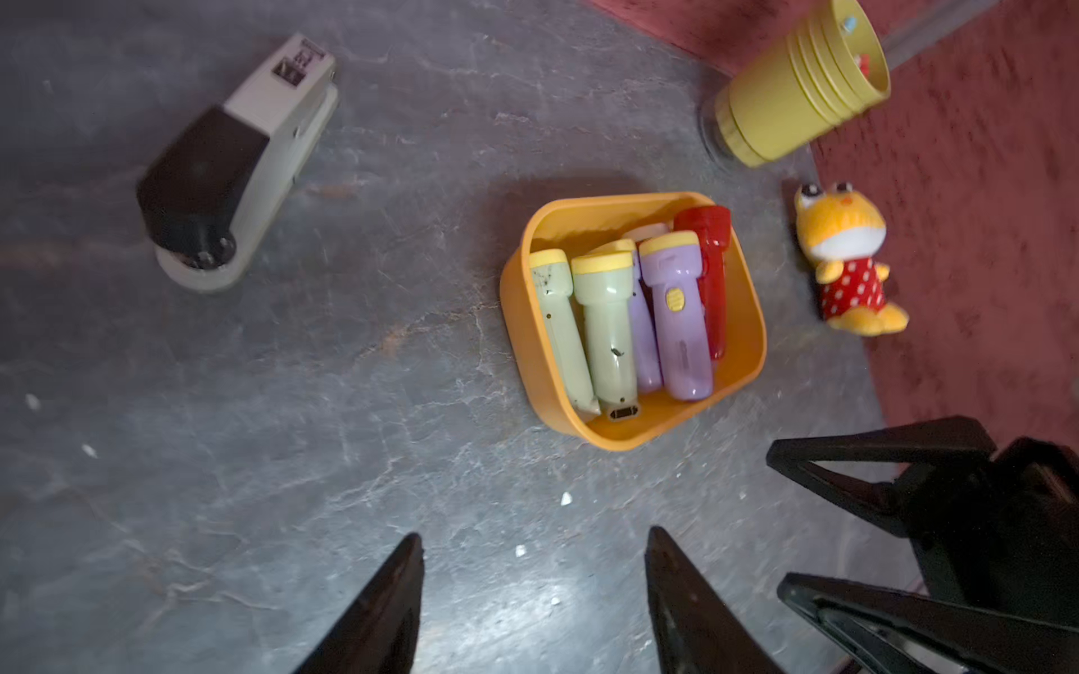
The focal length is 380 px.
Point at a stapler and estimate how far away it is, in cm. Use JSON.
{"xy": [211, 192], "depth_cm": 16.7}
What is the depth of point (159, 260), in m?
0.19
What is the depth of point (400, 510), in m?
0.23
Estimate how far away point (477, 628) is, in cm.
24.0
